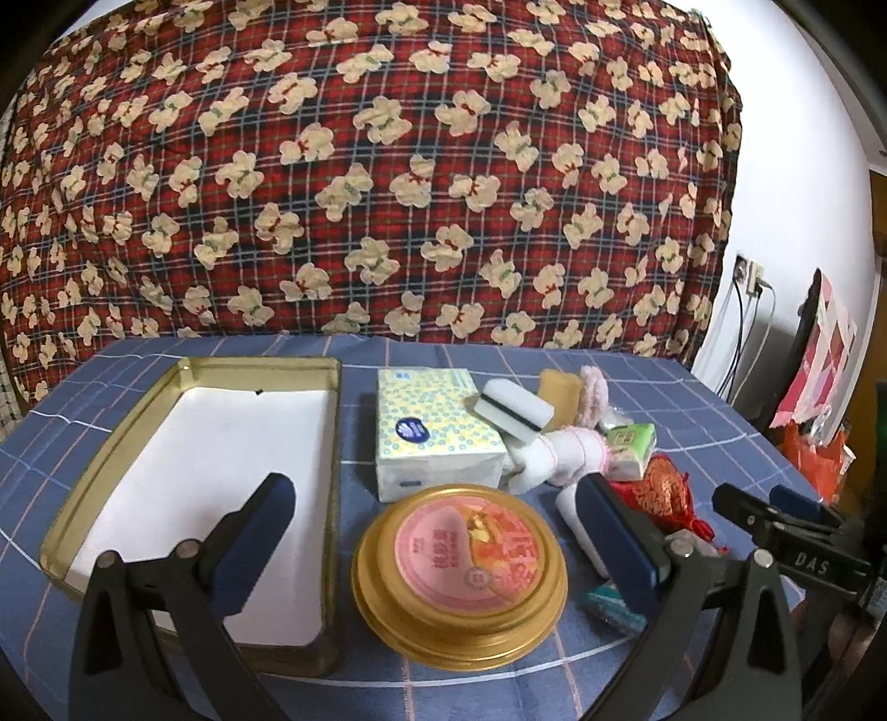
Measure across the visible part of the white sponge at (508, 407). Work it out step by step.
True size: about 5.3 cm
Edges: (481, 391), (542, 427)
Size in pixels = sqrt((542 - 481)^2 + (427 - 391)^2) = 71 px
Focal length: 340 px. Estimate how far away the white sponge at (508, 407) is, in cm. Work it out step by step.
Depth = focal length * true size / size in pixels = 340 * 5.3 / 71 = 25.4 cm
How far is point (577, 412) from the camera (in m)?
0.323
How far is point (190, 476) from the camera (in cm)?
21.3
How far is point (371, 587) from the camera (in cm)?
13.6
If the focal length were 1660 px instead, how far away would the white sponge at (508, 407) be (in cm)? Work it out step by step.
Depth = focal length * true size / size in pixels = 1660 * 5.3 / 71 = 123.9 cm
